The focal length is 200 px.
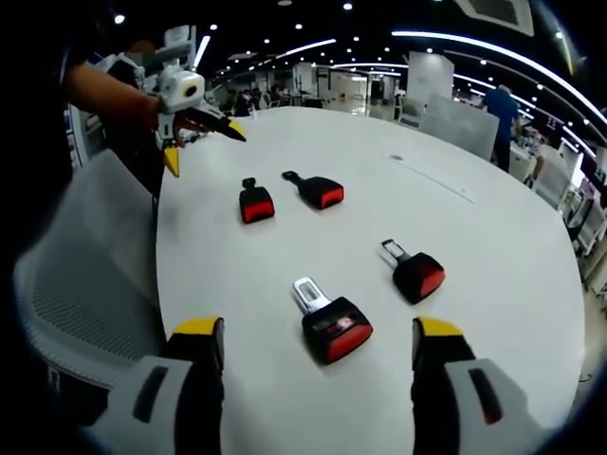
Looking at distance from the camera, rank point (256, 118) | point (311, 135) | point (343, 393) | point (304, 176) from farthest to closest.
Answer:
1. point (256, 118)
2. point (311, 135)
3. point (304, 176)
4. point (343, 393)

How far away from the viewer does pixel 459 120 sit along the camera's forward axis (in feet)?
2.324

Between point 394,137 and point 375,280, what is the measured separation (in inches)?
27.80

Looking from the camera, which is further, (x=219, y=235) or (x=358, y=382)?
(x=219, y=235)

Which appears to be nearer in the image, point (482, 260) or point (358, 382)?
point (358, 382)

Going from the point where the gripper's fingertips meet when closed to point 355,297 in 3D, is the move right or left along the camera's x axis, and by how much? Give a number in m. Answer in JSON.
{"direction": "right", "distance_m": 0.042}

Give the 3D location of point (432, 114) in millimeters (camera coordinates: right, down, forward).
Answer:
(684, -666, 829)

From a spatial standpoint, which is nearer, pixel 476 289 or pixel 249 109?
pixel 476 289

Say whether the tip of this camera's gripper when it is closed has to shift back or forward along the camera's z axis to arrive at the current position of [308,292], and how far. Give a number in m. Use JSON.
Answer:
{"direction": "forward", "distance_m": 0.069}

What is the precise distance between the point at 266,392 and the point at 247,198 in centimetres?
25.4

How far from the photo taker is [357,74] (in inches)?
180.35

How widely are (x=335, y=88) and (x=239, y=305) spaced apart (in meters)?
6.624

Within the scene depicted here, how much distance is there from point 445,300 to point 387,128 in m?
0.933

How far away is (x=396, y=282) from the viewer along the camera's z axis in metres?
0.199

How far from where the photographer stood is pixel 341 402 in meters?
0.116

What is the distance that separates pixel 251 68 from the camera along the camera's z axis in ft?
14.885

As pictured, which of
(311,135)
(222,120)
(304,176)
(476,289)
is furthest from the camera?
(311,135)

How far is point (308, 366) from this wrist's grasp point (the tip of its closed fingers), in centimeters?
5.5

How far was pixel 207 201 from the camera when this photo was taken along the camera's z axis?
0.344 meters

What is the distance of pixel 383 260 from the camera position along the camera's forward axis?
0.761 feet

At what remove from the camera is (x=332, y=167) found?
0.442m

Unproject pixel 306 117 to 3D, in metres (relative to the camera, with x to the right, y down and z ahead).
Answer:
(-0.022, -0.686, 1.052)

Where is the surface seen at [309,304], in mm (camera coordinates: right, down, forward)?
(-1, 70, 184)

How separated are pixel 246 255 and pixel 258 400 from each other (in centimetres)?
16.9

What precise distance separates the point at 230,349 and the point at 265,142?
640 mm

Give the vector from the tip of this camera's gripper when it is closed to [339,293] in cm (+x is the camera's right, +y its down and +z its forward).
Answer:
(2.6, 0.2, 7.4)

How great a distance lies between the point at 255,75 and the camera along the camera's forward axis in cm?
468.9
